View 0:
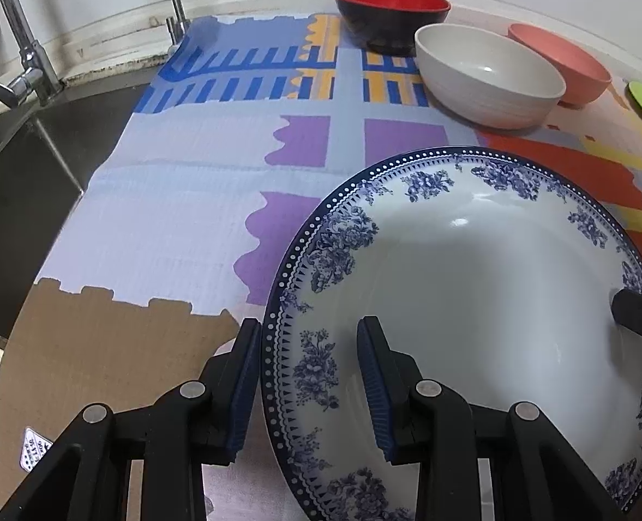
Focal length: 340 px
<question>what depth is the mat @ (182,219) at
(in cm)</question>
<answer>Roughly 18.3 centimetres from the viewpoint.</answer>
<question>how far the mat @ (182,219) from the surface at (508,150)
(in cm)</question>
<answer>approx 22.9 centimetres</answer>
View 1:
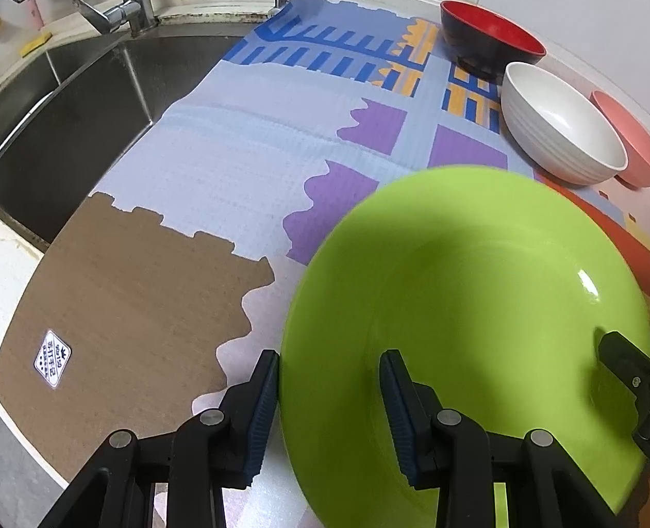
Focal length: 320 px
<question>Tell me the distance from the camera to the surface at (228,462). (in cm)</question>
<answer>Close to 6.5 centimetres.</answer>
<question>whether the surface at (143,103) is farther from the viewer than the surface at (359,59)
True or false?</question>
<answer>True</answer>
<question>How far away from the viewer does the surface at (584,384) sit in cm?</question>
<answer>11.3 centimetres.</answer>
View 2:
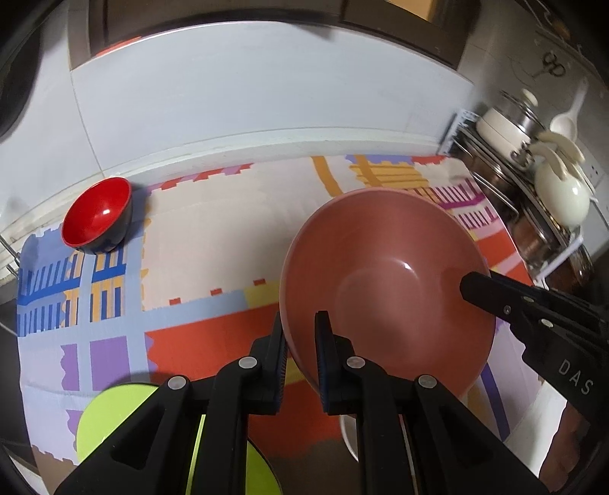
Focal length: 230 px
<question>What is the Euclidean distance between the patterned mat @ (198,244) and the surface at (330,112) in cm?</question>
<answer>Close to 29.3 centimetres.</answer>
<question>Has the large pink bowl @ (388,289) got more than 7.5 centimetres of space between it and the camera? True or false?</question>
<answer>True</answer>
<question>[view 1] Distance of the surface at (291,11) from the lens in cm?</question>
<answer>27.5 centimetres or so.</answer>
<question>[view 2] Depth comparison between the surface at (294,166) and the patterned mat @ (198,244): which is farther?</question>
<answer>It's the surface at (294,166).</answer>
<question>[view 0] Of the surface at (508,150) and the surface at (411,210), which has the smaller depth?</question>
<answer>The surface at (411,210) is closest.</answer>
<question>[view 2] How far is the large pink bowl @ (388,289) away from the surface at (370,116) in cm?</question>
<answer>Somewhere around 36.2 centimetres.</answer>
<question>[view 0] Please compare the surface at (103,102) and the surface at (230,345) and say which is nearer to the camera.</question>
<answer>The surface at (230,345) is nearer.</answer>
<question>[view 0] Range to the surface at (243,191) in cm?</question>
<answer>About 19.2 centimetres from the camera.</answer>
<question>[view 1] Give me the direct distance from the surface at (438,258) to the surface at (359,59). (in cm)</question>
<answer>Around 22.0 centimetres.</answer>
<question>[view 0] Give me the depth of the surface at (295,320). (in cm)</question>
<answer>Roughly 12.2 centimetres from the viewpoint.</answer>
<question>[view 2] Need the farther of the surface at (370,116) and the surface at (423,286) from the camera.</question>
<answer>Farther: the surface at (370,116)</answer>
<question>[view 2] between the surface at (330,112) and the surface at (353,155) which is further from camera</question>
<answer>The surface at (353,155) is further.</answer>
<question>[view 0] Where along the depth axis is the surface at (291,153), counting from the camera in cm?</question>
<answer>About 20.9 centimetres from the camera.</answer>
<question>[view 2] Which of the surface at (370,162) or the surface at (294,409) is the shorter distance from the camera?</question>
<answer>The surface at (294,409) is nearer.</answer>
